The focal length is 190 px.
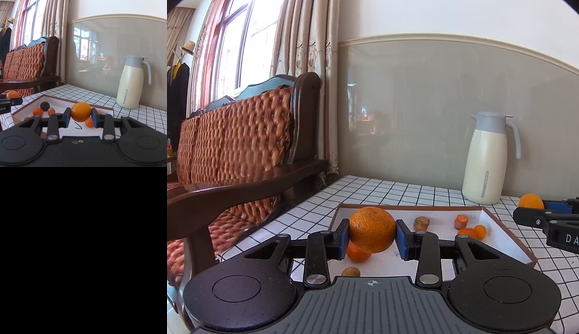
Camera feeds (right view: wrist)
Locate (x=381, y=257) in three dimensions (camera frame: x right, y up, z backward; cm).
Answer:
(1.4, -13.4, -30.3)

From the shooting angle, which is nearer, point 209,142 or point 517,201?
point 517,201

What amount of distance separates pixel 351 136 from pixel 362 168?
138 millimetres

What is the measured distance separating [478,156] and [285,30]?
0.926m

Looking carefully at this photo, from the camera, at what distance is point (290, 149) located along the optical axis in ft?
2.014

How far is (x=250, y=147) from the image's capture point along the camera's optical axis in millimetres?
649

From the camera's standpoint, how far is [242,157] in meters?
0.662

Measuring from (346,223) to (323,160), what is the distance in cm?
61.3

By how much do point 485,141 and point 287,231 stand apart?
0.551 metres

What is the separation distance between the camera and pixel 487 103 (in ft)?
1.796

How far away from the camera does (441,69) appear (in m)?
0.571

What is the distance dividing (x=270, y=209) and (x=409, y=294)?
2.199 feet

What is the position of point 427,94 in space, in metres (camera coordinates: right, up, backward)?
(0.192, 0.291, -0.614)

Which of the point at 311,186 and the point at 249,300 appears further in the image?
the point at 311,186

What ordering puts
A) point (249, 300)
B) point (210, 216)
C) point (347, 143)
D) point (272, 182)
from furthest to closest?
1. point (347, 143)
2. point (272, 182)
3. point (210, 216)
4. point (249, 300)

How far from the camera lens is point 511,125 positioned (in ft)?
1.445

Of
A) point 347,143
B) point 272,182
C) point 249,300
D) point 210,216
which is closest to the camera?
point 249,300

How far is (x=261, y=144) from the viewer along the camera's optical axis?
0.626 metres

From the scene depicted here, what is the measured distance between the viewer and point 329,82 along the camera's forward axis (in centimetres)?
66.2

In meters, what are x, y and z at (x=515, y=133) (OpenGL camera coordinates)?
(0.417, 0.127, -0.441)

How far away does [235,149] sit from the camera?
687 mm

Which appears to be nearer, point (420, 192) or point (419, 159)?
point (420, 192)

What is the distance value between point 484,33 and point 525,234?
690 mm
